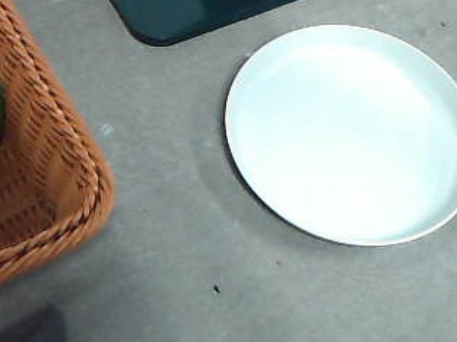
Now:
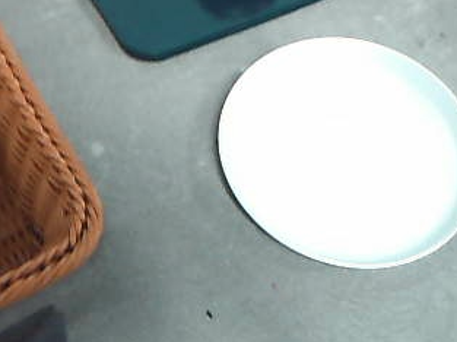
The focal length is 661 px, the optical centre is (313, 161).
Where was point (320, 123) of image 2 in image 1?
[324, 107]
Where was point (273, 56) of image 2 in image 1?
[279, 41]
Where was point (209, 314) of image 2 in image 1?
[216, 289]
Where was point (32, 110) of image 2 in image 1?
[46, 87]
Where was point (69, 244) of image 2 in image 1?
[83, 215]
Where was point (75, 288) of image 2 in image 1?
[86, 262]
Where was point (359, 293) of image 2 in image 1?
[362, 270]
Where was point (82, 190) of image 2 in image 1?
[95, 164]
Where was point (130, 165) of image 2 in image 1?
[139, 145]
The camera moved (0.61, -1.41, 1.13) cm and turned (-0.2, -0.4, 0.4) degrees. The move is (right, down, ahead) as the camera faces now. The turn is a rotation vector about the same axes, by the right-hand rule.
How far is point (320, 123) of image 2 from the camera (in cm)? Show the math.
Match in image 1: (324, 107)
Lens distortion: small
Corrected for the turn = (324, 107) rotated by (0.2, 0.4, -0.4) degrees = (328, 105)
Disparity in y = 105 − 123 = -18 px
Pixels from centre = 105 − 161 = -56 px
Depth = (focal length × move down − pixels from centre × move ahead) / disparity = (661 × (-1.41) − (-56) × 1.13) / (-18) = (-932.01 − (-63.28)) / (-18) = -868.73 / (-18) = 48.3 cm
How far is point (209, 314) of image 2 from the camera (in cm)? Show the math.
Match in image 1: (216, 289)
Lens distortion: small
Corrected for the turn = (216, 289) rotated by (0.2, 0.4, -0.4) degrees = (222, 287)
Disparity in y = 287 − 314 = -27 px
Pixels from centre = 287 − 161 = 126 px
Depth = (focal length × move down − pixels from centre × move ahead) / disparity = (661 × (-1.41) − 126 × 1.13) / (-27) = (-932.01 − 142.38) / (-27) = -1074.39 / (-27) = 39.8 cm
